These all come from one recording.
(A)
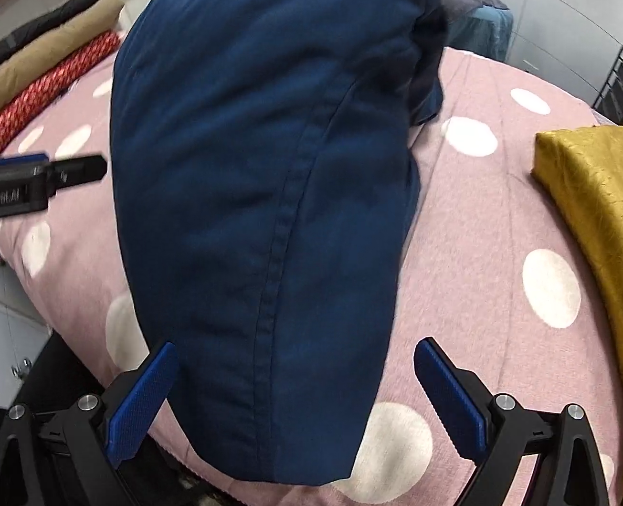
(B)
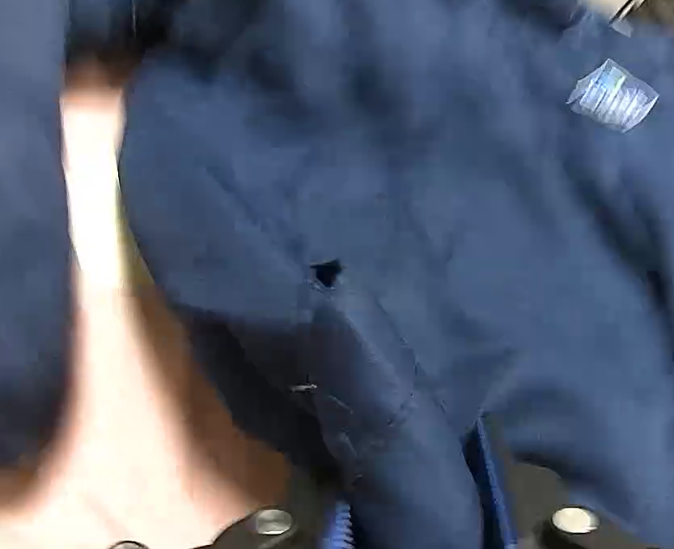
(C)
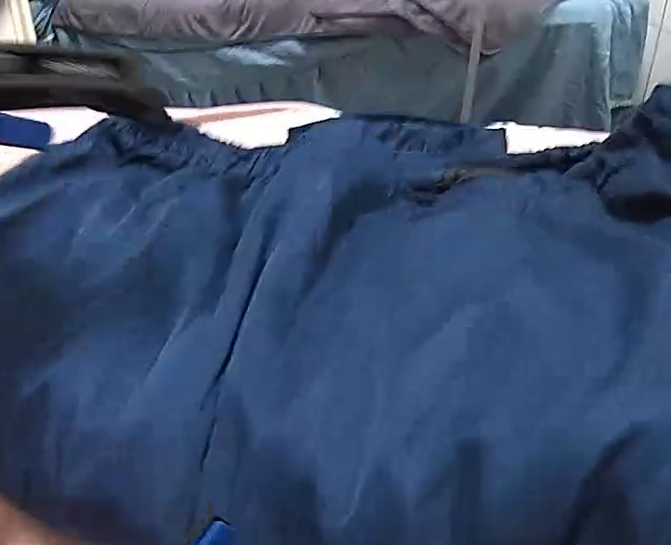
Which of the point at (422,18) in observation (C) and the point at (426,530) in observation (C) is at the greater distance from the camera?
The point at (422,18) in observation (C)
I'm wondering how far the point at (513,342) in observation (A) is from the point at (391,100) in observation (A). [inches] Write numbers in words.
Seven inches
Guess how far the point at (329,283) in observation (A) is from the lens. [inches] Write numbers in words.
Five inches
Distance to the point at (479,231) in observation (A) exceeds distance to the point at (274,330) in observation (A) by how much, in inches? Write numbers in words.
Four inches
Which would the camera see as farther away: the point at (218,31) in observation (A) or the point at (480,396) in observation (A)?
The point at (218,31) in observation (A)
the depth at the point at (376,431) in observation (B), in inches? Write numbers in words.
Three inches
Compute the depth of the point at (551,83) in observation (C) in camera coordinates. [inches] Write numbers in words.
Thirty-four inches
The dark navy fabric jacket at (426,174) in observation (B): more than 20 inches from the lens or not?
No
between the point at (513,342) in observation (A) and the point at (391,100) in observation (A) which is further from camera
The point at (513,342) in observation (A)
